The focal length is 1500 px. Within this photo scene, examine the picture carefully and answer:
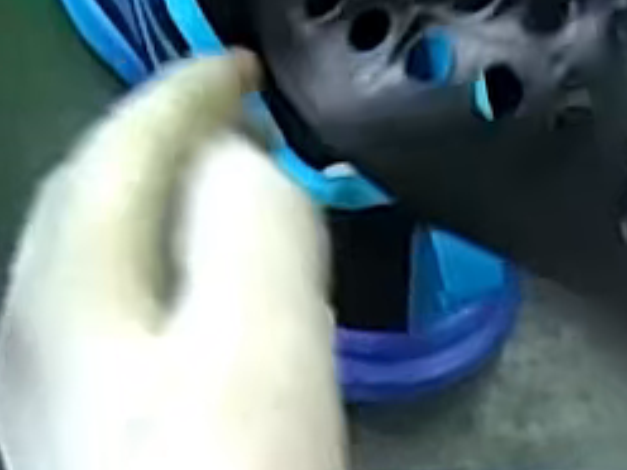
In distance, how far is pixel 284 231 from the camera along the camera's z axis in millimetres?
275

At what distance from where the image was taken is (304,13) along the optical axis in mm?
307

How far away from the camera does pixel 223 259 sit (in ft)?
0.90

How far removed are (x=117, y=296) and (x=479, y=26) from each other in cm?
8.3

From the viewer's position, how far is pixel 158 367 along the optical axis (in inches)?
10.43

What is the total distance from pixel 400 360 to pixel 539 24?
0.528 ft

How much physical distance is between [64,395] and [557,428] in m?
0.21

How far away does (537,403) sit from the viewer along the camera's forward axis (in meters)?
0.45

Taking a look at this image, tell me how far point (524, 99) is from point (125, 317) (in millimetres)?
82

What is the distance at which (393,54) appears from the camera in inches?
11.41

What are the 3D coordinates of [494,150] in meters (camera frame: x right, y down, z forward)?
(0.033, -0.016, 0.280)

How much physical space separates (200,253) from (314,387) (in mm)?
33

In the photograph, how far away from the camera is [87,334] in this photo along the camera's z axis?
0.889 feet

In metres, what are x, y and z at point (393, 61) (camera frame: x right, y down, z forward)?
(0.015, -0.033, 0.289)

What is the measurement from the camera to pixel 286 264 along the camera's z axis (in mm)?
268

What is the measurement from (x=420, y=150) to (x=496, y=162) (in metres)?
0.01

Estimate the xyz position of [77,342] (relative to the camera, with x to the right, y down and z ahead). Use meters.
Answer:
(-0.043, 0.020, 0.271)

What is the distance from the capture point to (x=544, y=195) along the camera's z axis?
27.8 cm
